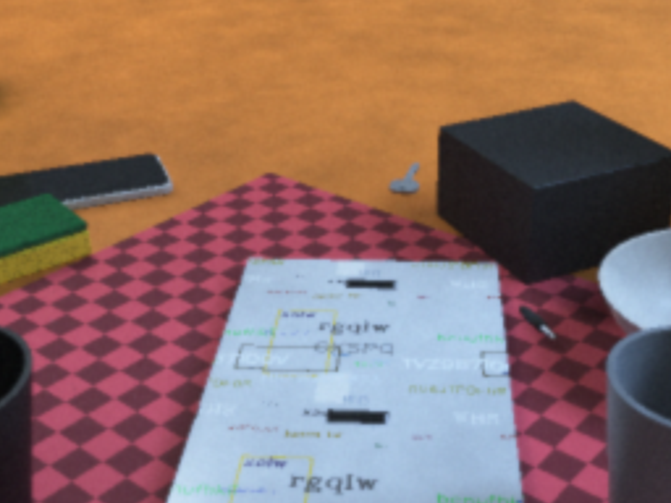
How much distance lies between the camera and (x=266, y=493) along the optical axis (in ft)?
1.470

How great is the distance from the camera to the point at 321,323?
573 mm

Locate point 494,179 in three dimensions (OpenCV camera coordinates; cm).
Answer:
(10.1, -4.5, 64.0)

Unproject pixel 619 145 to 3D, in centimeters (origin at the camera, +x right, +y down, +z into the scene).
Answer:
(18.4, -6.8, 65.5)

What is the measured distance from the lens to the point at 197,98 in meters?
0.961

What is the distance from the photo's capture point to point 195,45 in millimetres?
1112

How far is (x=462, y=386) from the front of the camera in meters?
0.516

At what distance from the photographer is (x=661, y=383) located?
0.420 m

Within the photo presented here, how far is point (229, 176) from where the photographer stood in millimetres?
797

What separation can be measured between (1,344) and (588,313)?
1.108 feet

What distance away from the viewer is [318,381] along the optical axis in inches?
20.61

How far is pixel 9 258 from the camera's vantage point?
64.8 centimetres

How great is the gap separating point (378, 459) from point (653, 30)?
0.810 m

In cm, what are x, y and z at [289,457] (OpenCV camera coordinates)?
(-2.1, 9.7, 47.0)
